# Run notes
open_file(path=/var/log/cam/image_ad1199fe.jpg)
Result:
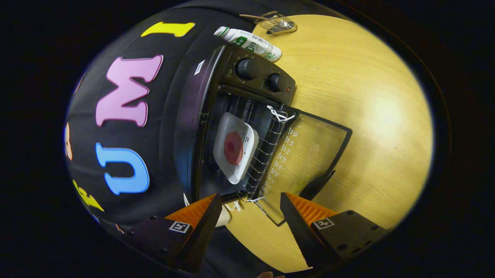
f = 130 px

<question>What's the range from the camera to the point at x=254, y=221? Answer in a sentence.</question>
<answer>The range from the camera to the point at x=254, y=221 is 14.6 inches.</answer>
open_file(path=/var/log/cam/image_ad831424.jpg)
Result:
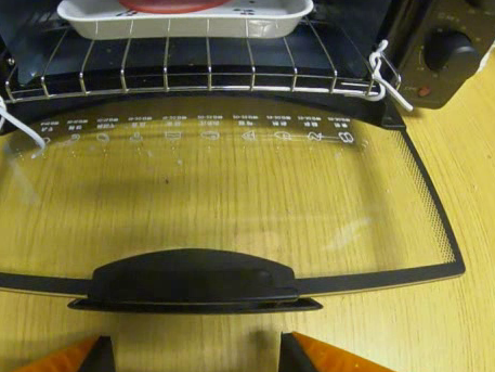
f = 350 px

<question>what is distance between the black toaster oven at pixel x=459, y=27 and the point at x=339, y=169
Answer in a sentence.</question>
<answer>The direct distance between the black toaster oven at pixel x=459, y=27 and the point at x=339, y=169 works out to 5.5 inches.</answer>
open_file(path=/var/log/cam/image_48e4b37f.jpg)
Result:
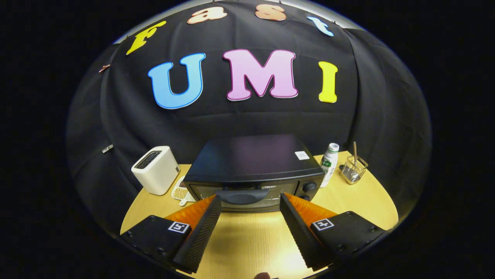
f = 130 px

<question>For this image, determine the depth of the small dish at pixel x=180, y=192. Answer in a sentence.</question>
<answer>Along the camera's viewing axis, the small dish at pixel x=180, y=192 is 16.1 inches out.</answer>
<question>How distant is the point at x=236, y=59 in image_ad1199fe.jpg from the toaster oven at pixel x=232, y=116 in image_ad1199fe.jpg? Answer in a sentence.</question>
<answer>Between the toaster oven at pixel x=232, y=116 in image_ad1199fe.jpg and the point at x=236, y=59 in image_ad1199fe.jpg, the distance is 6.6 inches.</answer>
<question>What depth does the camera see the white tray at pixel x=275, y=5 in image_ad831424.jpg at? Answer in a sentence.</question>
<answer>The camera is separated from the white tray at pixel x=275, y=5 in image_ad831424.jpg by 8.0 inches.</answer>
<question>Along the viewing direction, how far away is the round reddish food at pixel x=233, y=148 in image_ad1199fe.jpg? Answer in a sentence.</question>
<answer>The camera is separated from the round reddish food at pixel x=233, y=148 in image_ad1199fe.jpg by 11.4 inches.</answer>
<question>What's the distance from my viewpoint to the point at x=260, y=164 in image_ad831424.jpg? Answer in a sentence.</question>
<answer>Seen from the camera, the point at x=260, y=164 in image_ad831424.jpg lies at a depth of 8.7 inches.</answer>
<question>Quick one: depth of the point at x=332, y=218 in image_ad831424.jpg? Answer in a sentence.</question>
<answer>The depth at the point at x=332, y=218 in image_ad831424.jpg is 8.2 inches.</answer>
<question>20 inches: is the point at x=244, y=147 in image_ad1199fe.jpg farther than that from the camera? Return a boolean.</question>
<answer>False</answer>
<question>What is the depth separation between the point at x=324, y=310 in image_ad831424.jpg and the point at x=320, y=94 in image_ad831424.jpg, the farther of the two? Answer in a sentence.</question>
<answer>Taking the point at x=324, y=310 in image_ad831424.jpg as the reference, the point at x=320, y=94 in image_ad831424.jpg is farther away by 1.3 inches.</answer>
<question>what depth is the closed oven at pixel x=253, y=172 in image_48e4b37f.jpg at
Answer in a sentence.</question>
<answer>The distance between the lens and the closed oven at pixel x=253, y=172 in image_48e4b37f.jpg is 10.3 inches.</answer>
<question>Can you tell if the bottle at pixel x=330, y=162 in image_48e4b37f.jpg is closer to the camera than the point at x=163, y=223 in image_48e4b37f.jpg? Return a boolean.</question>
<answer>False</answer>
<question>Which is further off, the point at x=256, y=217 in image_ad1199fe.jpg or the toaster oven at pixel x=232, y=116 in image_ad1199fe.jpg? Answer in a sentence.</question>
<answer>Between the point at x=256, y=217 in image_ad1199fe.jpg and the toaster oven at pixel x=232, y=116 in image_ad1199fe.jpg, the one lying at greater depth is the point at x=256, y=217 in image_ad1199fe.jpg.</answer>
